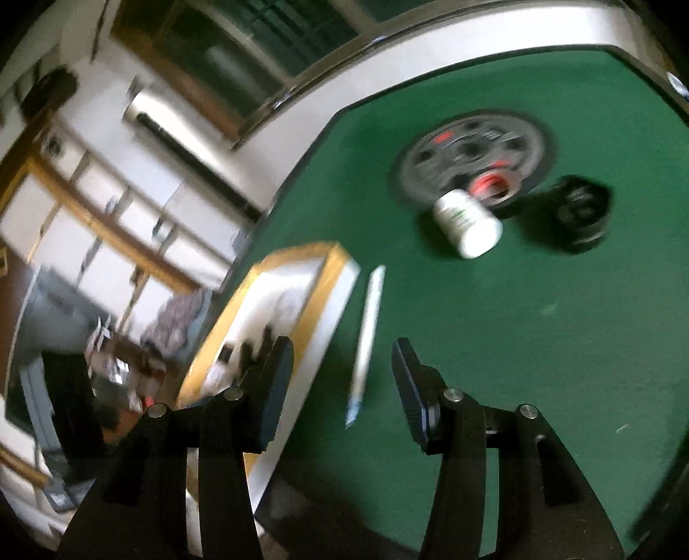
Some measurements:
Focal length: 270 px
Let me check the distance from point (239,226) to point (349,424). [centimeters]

It comes to 227.1 cm.

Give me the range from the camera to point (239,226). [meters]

Approximately 2.186 m.

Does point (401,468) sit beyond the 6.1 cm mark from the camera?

Yes

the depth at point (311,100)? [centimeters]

Estimated at 128.9 cm.

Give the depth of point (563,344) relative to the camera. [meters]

Around 0.122 m.

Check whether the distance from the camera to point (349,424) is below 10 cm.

No

